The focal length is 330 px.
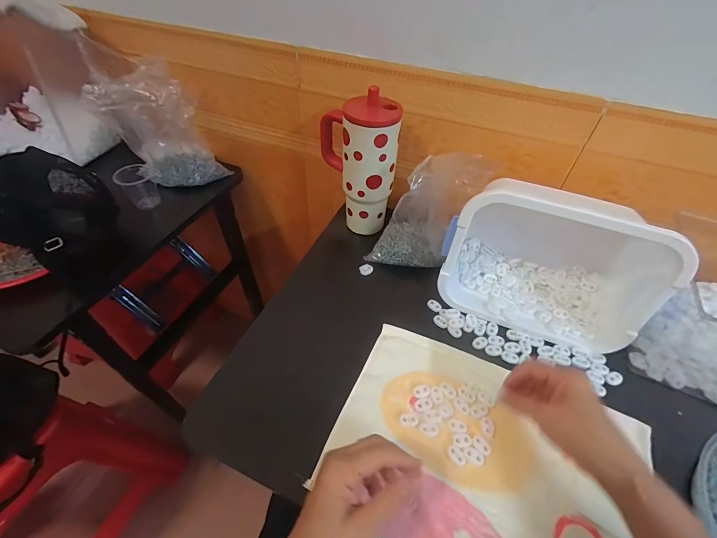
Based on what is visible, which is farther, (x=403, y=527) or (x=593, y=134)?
(x=593, y=134)

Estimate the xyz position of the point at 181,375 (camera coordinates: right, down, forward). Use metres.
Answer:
(-0.646, 0.388, 1.212)

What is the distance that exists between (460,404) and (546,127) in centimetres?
40.3

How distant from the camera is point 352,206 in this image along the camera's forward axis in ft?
1.911

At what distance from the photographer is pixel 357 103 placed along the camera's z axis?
1.566 ft

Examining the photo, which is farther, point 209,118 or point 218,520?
point 218,520

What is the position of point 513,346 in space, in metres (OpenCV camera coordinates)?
(0.216, 0.107, 0.464)

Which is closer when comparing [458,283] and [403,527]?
[403,527]

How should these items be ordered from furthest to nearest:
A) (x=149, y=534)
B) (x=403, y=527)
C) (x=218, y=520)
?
(x=218, y=520) > (x=149, y=534) > (x=403, y=527)

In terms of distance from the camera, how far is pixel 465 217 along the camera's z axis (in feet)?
1.397

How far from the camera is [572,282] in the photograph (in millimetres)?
515

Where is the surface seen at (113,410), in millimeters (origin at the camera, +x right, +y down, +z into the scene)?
(-844, 487, 1148)

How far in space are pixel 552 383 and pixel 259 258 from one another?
0.867 m

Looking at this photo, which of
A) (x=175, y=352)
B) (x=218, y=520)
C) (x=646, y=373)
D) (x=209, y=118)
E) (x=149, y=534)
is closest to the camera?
(x=646, y=373)

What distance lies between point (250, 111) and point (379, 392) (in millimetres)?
610

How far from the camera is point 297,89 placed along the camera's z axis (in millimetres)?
591

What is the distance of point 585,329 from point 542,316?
0.192 ft

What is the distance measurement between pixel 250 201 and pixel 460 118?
23.29 inches

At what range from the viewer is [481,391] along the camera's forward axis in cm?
41.5

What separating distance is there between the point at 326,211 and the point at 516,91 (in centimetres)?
45.7

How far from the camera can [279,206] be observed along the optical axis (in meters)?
0.830

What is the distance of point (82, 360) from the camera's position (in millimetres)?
1249

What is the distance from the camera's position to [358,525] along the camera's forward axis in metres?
0.257
